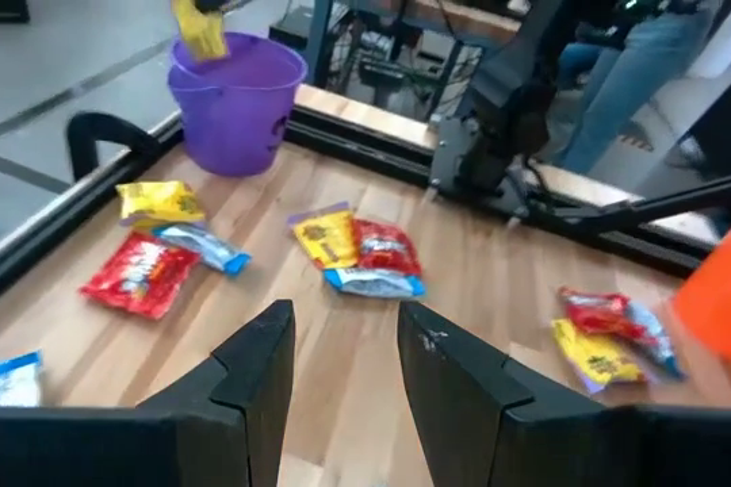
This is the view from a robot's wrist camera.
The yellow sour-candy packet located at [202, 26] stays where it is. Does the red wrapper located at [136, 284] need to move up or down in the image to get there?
up
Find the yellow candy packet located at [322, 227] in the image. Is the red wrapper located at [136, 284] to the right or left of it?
left
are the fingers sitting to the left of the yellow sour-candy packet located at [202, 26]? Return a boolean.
false
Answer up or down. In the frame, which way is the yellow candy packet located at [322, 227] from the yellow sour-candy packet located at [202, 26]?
down
